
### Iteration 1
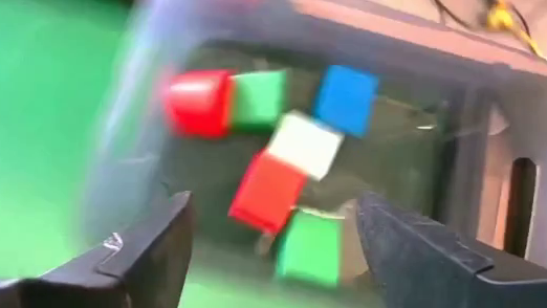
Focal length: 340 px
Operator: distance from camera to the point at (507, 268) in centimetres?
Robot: approximately 6.4 cm
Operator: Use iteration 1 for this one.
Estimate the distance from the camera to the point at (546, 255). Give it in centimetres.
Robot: approximately 22.2 cm
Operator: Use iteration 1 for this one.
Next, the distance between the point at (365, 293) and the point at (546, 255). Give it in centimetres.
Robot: approximately 11.5 cm

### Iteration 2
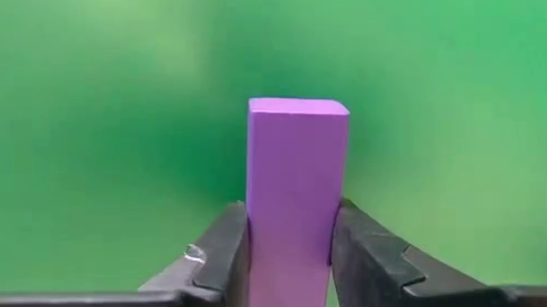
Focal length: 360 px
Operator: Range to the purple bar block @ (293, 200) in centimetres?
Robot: approximately 9.2 cm

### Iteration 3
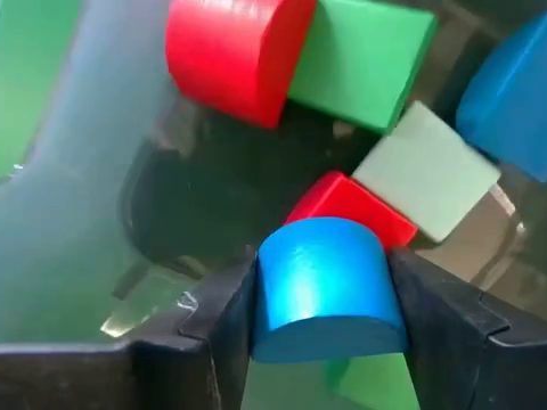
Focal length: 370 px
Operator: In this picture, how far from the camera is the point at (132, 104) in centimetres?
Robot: approximately 13.0 cm
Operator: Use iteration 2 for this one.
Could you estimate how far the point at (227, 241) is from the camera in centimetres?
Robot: approximately 7.6 cm

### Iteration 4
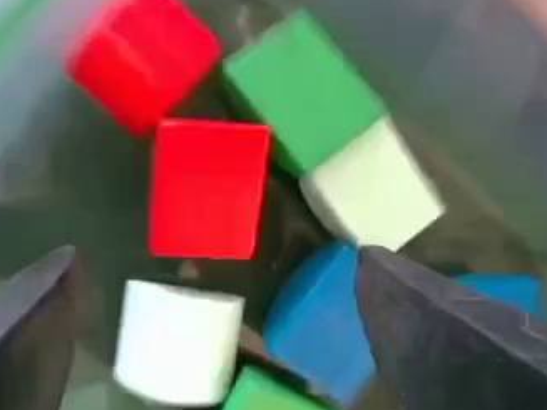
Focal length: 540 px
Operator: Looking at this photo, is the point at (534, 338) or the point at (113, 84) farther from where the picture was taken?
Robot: the point at (113, 84)

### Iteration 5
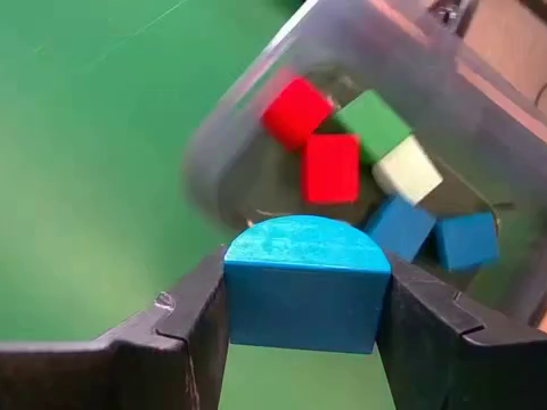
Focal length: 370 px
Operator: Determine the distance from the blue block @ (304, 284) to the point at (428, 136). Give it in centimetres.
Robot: approximately 21.3 cm
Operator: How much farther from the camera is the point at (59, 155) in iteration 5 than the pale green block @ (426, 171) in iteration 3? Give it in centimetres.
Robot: 12.0 cm
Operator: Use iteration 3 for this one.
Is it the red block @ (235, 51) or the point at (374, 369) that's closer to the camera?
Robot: the red block @ (235, 51)
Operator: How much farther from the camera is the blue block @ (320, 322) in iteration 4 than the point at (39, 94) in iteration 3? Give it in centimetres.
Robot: 3.1 cm
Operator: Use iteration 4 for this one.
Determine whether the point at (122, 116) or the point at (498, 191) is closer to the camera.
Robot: the point at (122, 116)
